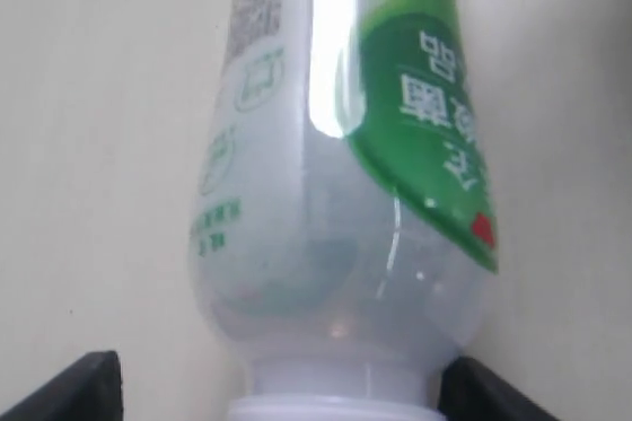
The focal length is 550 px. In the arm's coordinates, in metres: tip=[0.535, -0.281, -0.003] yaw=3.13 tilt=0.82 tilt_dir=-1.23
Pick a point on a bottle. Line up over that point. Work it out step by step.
Bottle: pixel (295, 260)
Where the gripper would land: (288, 393)
Offset right in the picture ~ 0.013 m
Offset up in the picture ~ 0.016 m
Picture right, in the arm's axes = (cos(yaw), sin(yaw)) = (cos(3.13), sin(3.13)) = (-1.000, 0.012)
Picture up, in the arm's axes = (-sin(yaw), cos(yaw)) = (-0.012, -1.000)
Move = offset right * picture right + offset up * picture up = 0.013 * (-1.000, 0.012) + 0.016 * (-0.012, -1.000) = (-0.013, -0.016) m
New position = tip + move = (0.535, -0.281) + (-0.013, -0.016) = (0.522, -0.297) m
Length of the move = sqrt((-0.013)**2 + (-0.016)**2) = 0.021 m
Lined up before the move (within 0.02 m)? 0.021 >= 0.02, so no
